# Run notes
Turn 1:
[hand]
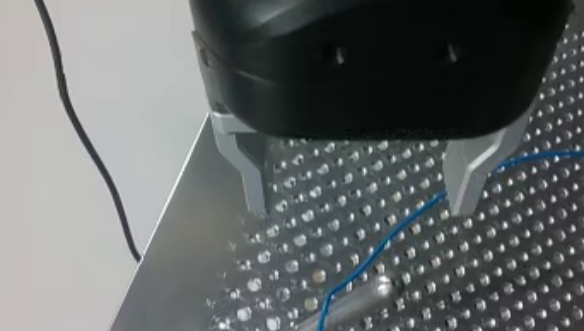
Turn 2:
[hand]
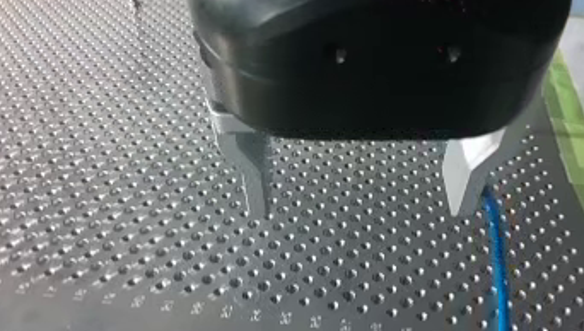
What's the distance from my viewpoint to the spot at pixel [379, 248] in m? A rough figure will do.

0.39 meters

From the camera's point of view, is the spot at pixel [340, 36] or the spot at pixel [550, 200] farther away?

the spot at pixel [550, 200]

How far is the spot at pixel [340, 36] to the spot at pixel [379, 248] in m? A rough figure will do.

0.33 meters

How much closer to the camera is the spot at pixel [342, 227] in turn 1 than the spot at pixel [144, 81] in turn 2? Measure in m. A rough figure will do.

0.22 meters

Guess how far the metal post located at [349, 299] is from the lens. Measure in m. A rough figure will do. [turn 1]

0.23 meters

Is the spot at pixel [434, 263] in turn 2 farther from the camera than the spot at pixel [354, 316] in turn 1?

yes

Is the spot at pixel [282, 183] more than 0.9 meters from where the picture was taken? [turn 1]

no

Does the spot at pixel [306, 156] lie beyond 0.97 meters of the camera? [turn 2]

no

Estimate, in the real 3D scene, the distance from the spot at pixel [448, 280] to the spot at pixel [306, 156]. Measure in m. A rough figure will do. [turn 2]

0.18 meters

